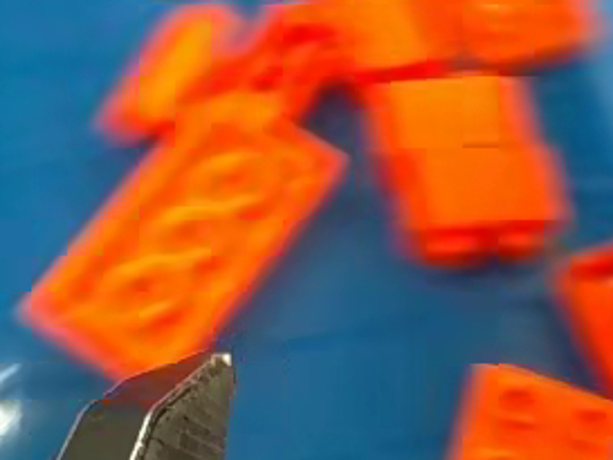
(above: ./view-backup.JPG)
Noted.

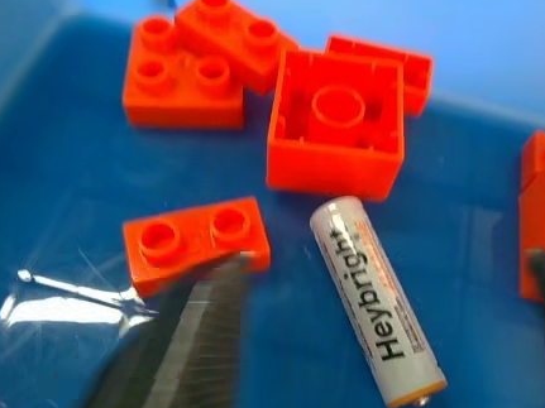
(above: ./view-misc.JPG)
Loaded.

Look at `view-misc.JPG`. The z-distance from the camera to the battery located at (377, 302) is 4.7 inches.
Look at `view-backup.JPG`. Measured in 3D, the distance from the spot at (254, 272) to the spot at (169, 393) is 3.7 inches.
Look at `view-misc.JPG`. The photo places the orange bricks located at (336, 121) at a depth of 5.5 inches.
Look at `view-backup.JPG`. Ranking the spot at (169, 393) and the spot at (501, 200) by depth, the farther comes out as the spot at (501, 200).
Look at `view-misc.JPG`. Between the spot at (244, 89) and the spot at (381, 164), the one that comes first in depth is the spot at (381, 164).
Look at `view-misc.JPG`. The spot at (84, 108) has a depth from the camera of 6.0 inches.
